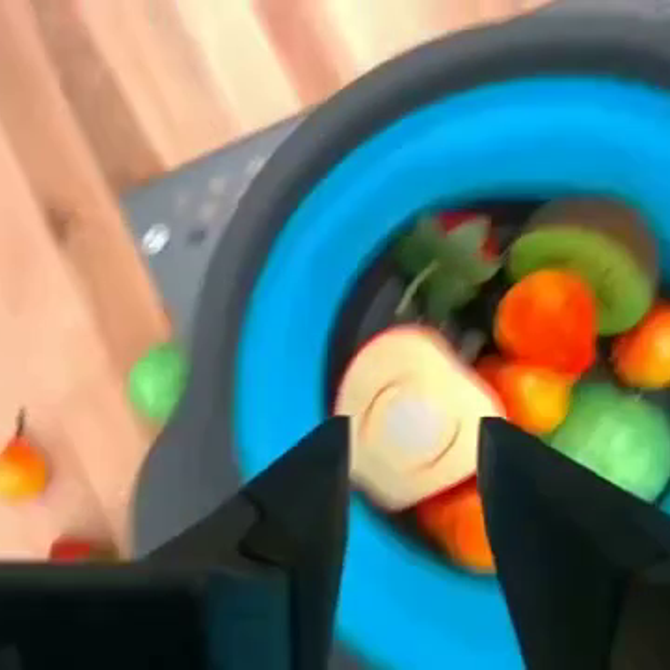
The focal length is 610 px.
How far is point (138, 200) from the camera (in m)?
0.239
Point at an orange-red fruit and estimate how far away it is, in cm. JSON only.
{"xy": [661, 352], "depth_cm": 20.5}
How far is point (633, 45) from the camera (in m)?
0.158
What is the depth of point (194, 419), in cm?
15.4
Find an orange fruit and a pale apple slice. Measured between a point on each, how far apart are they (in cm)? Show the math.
Orange fruit: at (451, 514), depth ≈ 20.6 cm
Pale apple slice: at (417, 401), depth ≈ 20.1 cm
Gap in the image plane ≈ 4.1 cm
Depth gap = 20.6 - 20.1 = 0.5 cm
Total distance = sqrt(gap in the image plane^2 + depth gap^2) = sqrt(4.1^2 + 0.5^2) = 4.1 cm
